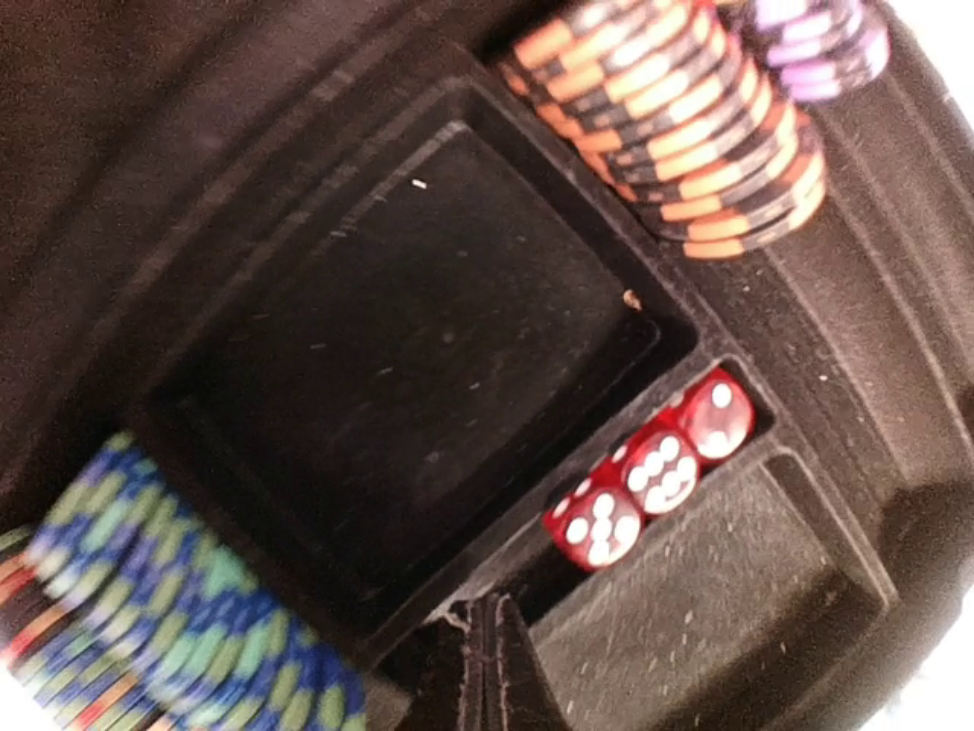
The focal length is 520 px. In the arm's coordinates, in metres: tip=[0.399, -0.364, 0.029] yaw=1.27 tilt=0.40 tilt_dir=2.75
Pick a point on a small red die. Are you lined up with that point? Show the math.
Small red die: at (594, 524)
Spot straight below the gripper: (482, 601)
Error right in the image ≈ 0.021 m
Error up in the image ≈ 0.019 m
Image right, in the arm's axes = (cos(yaw), sin(yaw)) = (cos(1.27), sin(1.27)) = (0.296, 0.955)
Image up, in the arm's axes = (-sin(yaw), cos(yaw)) = (-0.955, 0.296)
Move = error right × image right + error up × image up = 0.021 × (0.296, 0.955) + 0.019 × (-0.955, 0.296) = (-0.012, 0.026) m
Target = tip + move = (0.399, -0.364) + (-0.012, 0.026) = (0.387, -0.338) m
Length of the move = √((-0.012)² + 0.026²) = 0.029 m
Lined up (within 0.02 m)? 0.029 ≥ 0.02, so no
